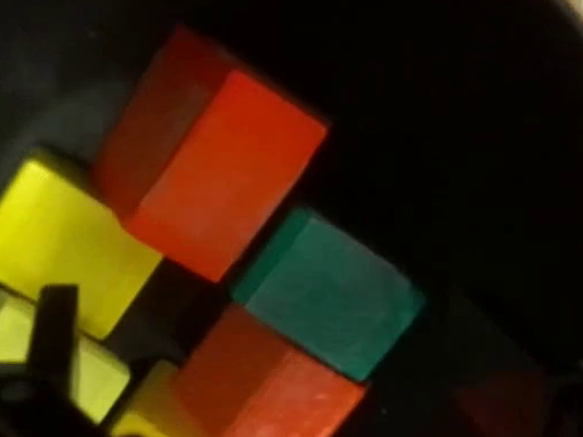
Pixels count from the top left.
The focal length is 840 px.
1. How far away does the point at [15, 92] sit from the point where this was shot, in inches? Return JSON.
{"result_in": 7.1}
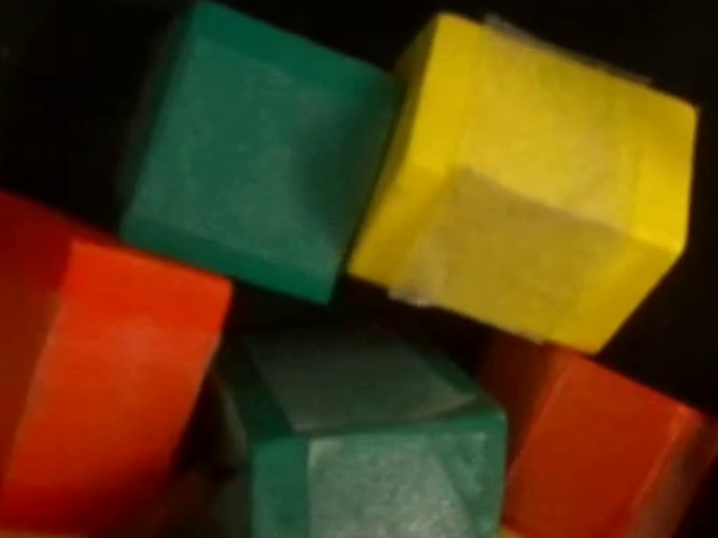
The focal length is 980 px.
2. How far away does the large red block @ [62, 365] sit from the point where this was shot, in inches? Return JSON.
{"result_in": 4.7}
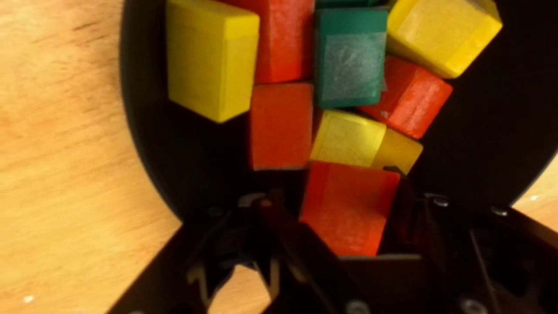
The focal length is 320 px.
3. How far away does the red block @ [351, 207] sit from the point where this was shot, in inches? Return JSON.
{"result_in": 5.8}
